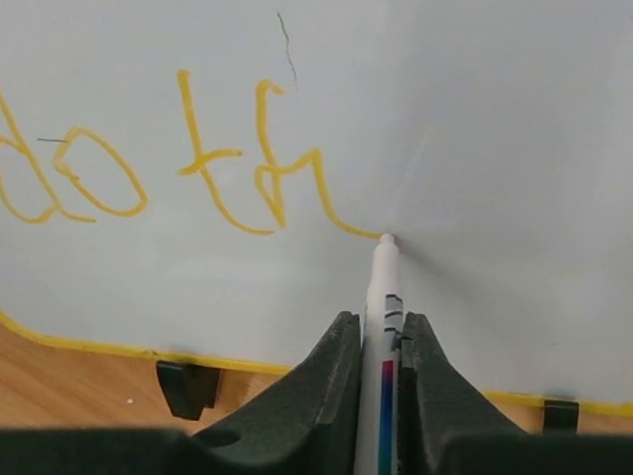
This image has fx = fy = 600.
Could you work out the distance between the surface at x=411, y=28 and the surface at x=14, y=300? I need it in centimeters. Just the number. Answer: 21.1
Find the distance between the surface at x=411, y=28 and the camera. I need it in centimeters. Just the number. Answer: 15.0
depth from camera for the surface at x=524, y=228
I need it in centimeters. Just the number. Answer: 17.8
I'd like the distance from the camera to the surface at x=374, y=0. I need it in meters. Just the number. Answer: 0.149
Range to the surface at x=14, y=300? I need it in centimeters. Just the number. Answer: 27.5
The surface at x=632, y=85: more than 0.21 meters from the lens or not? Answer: No.
